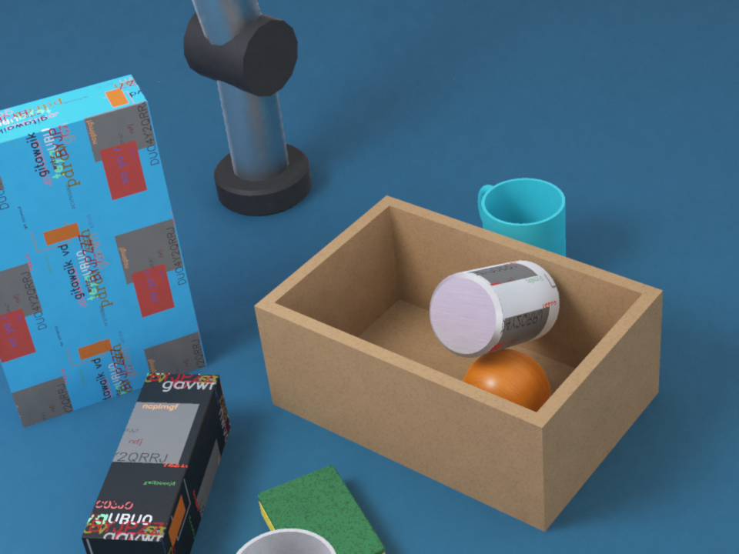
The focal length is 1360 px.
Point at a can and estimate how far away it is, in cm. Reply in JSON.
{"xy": [493, 308], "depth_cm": 114.5}
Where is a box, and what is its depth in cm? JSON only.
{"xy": [88, 253], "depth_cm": 122.0}
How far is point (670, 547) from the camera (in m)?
1.11
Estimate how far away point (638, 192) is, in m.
1.51
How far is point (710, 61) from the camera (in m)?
1.72
